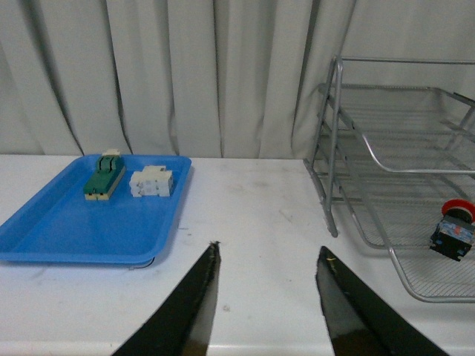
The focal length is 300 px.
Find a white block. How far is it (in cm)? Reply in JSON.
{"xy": [151, 182], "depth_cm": 57.1}
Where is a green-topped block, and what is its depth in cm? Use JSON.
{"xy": [104, 176], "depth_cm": 59.1}
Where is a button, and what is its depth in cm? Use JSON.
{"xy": [454, 232], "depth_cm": 33.7}
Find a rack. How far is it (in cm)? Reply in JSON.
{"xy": [335, 142], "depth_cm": 49.2}
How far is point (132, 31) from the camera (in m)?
0.566
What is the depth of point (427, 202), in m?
0.571
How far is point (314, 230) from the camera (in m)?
0.512
